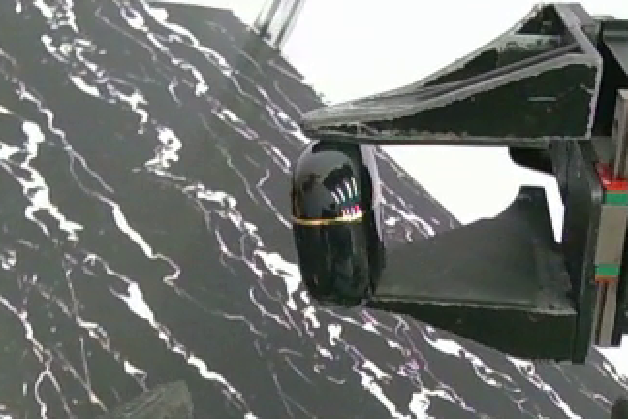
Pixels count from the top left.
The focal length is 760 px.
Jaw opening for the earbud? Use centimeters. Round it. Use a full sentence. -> The real width of the earbud is roughly 2 cm.
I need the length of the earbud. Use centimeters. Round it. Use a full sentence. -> Along its longest axis, the earbud measures 4 cm.
